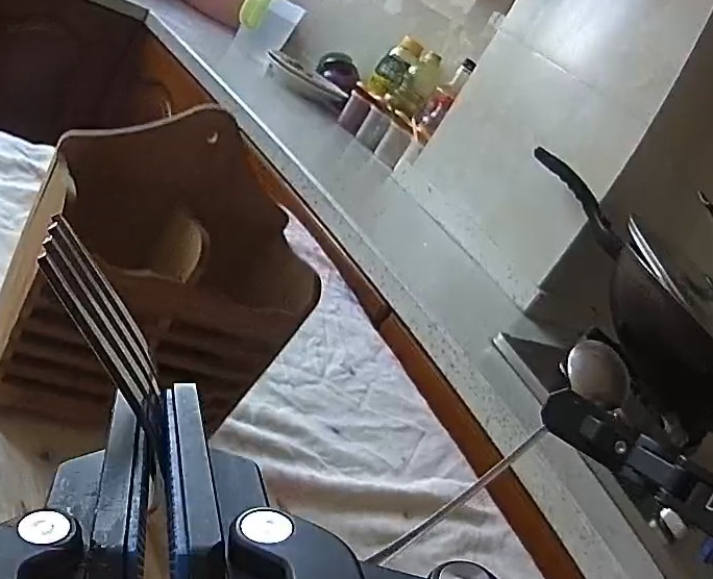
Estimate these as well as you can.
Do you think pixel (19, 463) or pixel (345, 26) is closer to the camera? Pretty sure it's pixel (19, 463).
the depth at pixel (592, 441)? About 10.0 in from the camera.
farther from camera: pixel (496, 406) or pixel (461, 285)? Farther: pixel (461, 285)
